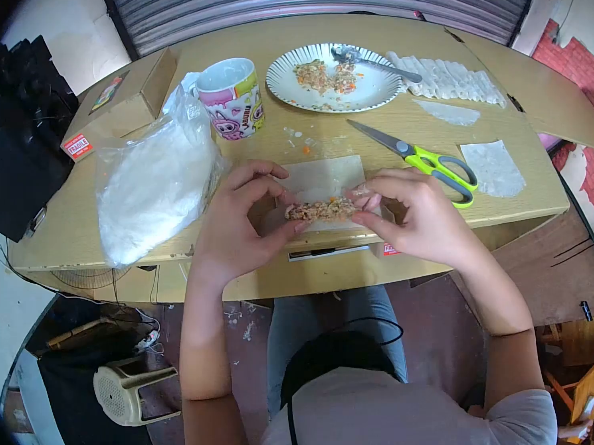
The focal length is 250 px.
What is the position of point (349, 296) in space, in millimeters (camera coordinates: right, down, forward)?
(152, 219, 687)

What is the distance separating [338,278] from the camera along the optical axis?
27.91 inches

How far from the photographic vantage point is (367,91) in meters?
0.357

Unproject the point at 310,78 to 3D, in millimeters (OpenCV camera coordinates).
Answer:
(15, -239, 357)

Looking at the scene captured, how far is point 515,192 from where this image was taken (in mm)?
264

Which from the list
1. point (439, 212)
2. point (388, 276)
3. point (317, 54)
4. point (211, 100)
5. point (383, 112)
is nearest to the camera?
point (439, 212)

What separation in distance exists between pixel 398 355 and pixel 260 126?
1.961ft

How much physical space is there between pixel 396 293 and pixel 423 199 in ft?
3.409

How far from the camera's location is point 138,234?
26.8 centimetres

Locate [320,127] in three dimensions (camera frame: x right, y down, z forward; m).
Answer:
(0.032, -0.136, 0.330)

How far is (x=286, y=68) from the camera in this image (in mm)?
368

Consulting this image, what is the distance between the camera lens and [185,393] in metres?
0.265

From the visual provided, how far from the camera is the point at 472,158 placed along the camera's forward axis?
0.950 feet

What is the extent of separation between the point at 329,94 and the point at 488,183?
0.282 m

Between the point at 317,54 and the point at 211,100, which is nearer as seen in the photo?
the point at 211,100

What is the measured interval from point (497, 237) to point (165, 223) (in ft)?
2.295

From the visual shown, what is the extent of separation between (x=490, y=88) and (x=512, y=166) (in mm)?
212

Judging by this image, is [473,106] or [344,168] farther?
[473,106]

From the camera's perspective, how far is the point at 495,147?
29.5 centimetres

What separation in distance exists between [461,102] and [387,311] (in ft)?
1.860

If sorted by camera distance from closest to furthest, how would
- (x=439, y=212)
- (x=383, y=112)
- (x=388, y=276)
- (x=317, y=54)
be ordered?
(x=439, y=212) → (x=383, y=112) → (x=317, y=54) → (x=388, y=276)

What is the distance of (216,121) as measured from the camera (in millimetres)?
304

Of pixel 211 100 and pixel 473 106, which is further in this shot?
pixel 473 106
